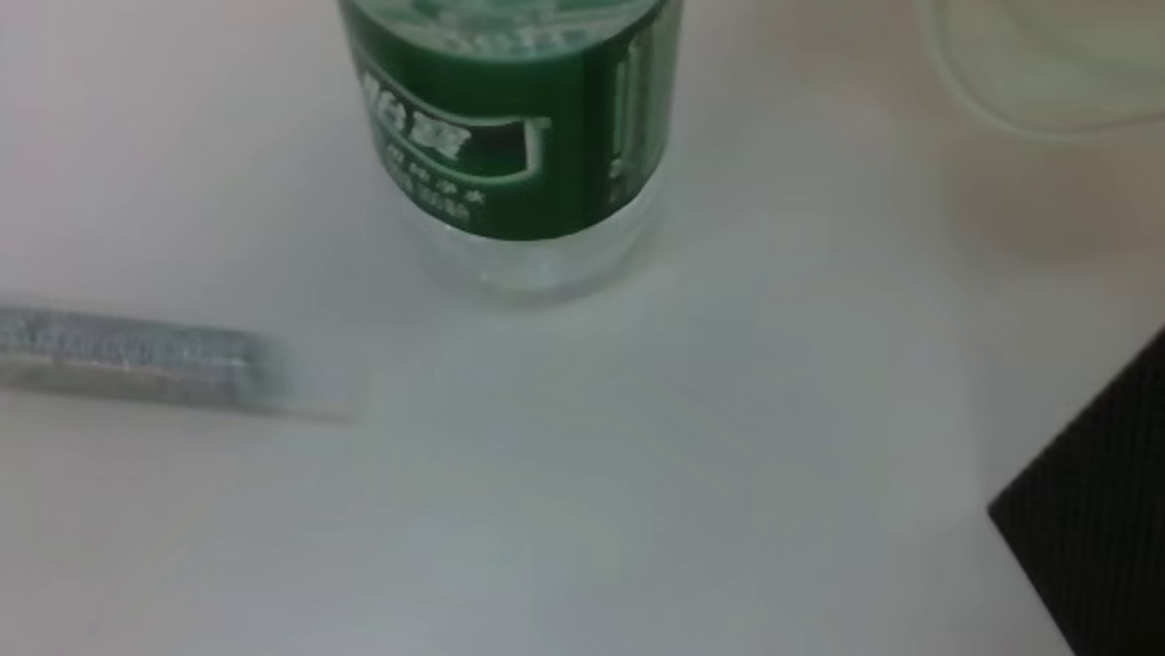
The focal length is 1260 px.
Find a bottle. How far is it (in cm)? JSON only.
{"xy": [516, 78], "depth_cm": 19.8}
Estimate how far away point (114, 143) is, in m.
0.28
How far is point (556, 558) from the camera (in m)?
0.25
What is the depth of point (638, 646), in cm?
24.5
